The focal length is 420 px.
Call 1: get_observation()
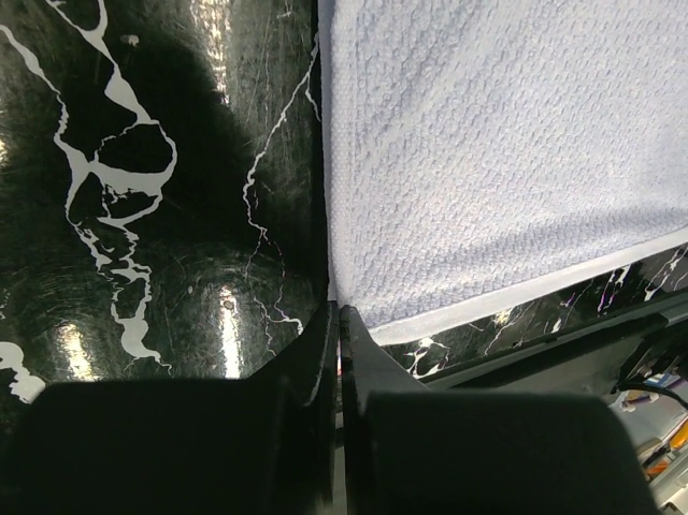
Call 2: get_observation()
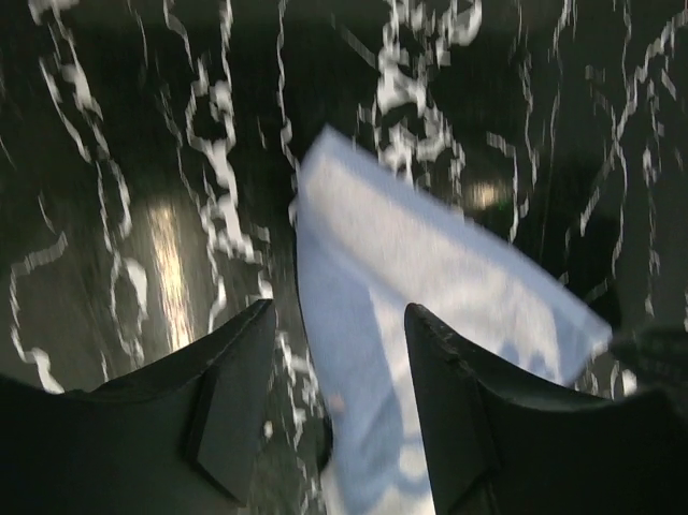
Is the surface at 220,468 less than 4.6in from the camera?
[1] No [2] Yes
[2] Yes
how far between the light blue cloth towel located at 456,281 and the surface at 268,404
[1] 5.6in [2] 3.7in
[1] 5.6in
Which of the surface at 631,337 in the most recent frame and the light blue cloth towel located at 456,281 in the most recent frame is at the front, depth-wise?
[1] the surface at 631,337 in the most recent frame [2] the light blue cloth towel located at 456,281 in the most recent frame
[2] the light blue cloth towel located at 456,281 in the most recent frame
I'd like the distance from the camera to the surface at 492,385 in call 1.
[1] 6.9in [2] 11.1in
[2] 11.1in
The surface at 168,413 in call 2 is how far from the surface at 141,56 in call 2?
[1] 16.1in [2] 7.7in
[2] 7.7in
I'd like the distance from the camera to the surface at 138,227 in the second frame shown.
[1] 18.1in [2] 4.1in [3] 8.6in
[3] 8.6in
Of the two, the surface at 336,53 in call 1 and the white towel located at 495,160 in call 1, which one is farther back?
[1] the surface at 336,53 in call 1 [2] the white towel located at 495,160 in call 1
[2] the white towel located at 495,160 in call 1
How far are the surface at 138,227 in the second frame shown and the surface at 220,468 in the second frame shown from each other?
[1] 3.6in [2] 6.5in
[2] 6.5in
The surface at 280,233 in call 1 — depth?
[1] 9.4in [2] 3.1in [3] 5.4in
[3] 5.4in
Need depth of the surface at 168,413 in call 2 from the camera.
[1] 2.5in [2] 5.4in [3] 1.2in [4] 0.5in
[1] 2.5in
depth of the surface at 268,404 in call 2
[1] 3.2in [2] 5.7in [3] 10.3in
[3] 10.3in
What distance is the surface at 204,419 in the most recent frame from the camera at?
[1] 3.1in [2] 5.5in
[1] 3.1in
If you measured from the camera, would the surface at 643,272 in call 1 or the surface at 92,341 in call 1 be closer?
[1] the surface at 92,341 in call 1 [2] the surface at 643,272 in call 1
[1] the surface at 92,341 in call 1
